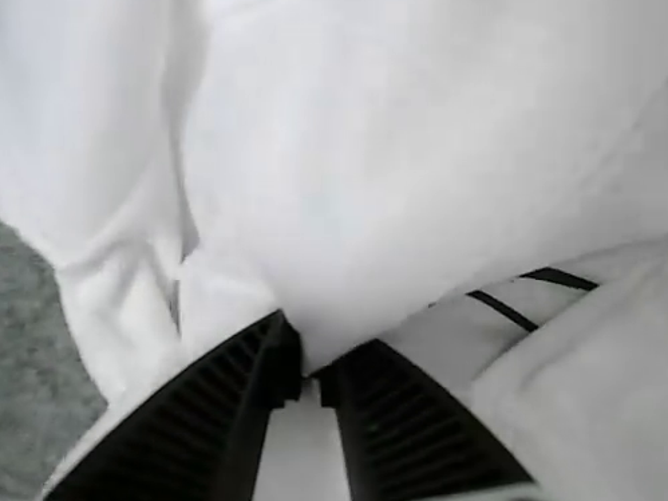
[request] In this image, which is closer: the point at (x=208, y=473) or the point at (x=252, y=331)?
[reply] the point at (x=208, y=473)
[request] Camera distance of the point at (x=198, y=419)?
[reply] 98 millimetres
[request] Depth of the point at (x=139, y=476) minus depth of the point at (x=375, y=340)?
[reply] -35 millimetres
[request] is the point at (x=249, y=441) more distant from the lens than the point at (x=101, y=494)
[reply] yes
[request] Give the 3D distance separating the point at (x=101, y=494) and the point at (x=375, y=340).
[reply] 57 millimetres
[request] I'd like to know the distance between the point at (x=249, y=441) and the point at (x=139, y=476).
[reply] 22 millimetres
